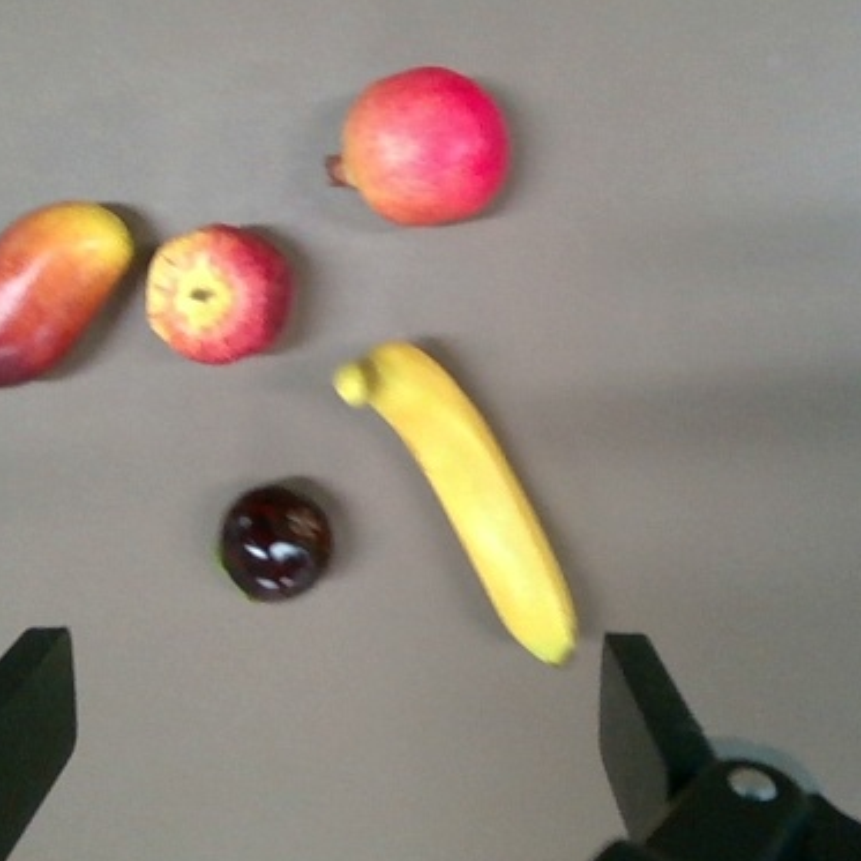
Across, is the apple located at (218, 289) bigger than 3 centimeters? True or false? true
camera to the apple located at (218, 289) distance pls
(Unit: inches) 16.7 inches
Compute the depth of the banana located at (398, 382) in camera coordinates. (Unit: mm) 424 millimeters
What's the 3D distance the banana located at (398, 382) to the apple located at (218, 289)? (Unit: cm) 9.6 centimeters
